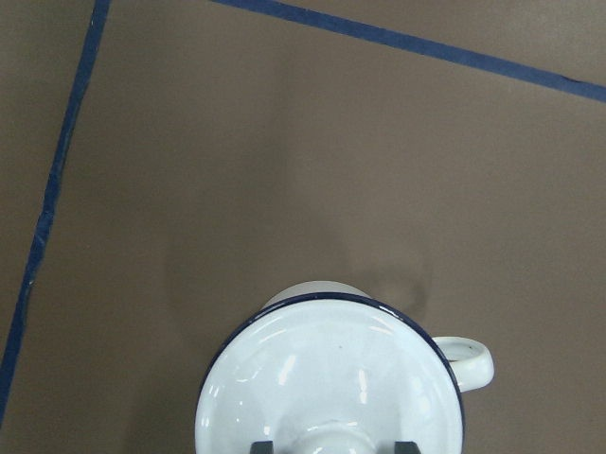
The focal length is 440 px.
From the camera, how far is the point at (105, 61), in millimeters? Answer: 278 millimeters
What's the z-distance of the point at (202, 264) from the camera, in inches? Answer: 11.0 inches
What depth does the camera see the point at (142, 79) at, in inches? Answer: 10.9 inches
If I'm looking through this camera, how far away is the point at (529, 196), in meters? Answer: 0.276 meters
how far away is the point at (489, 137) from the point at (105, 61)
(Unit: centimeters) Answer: 24.6 centimeters
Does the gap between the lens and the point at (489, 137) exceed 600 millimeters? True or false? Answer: false
